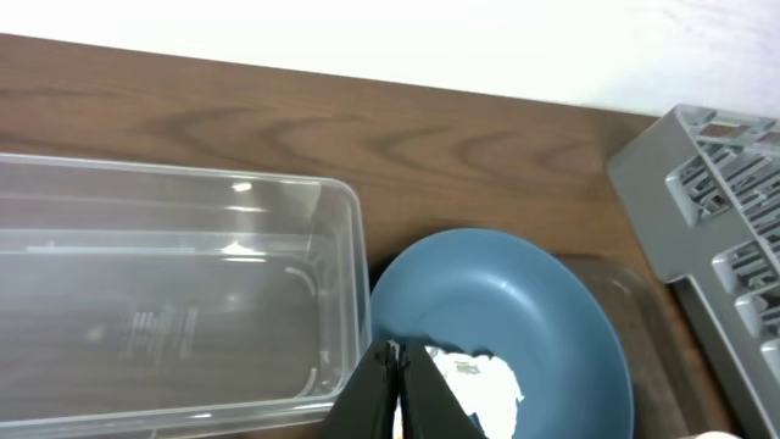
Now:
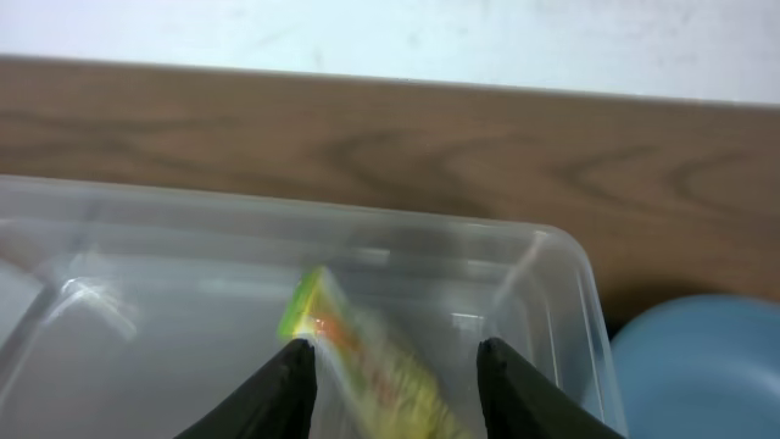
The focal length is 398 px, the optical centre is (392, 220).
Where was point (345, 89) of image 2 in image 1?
[181, 66]
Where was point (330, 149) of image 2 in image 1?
[166, 122]
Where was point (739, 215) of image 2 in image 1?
[500, 177]
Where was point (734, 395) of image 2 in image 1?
[479, 296]
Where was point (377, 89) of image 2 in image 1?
[213, 68]
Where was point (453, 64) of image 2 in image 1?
[285, 49]
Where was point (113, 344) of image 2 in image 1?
out of view
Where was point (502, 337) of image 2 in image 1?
[320, 272]
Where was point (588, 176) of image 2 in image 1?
[396, 148]
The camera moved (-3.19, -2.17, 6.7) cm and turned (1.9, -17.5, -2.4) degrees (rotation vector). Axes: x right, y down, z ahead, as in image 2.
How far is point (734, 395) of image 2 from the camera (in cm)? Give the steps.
In image 1: (479, 296)
Lens distortion: small
Without the rotation = (479, 296) rotated by (-1.9, 17.5, 2.4) degrees = (617, 327)
Shift in x = 617 - 734 = -117 px
Pixels from centre = 617 - 392 = 225 px
Depth = (focal length * move right - pixels from centre * move ahead) / shift = (398 * (-3.19) - 225 * 6.7) / (-117) = (-1269.62 - 1507.5) / (-117) = -2777.12 / (-117) = 23.7 cm
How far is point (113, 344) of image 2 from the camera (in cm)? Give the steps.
In image 1: out of view, so can't triangulate
Estimated depth ~ 24.4 cm
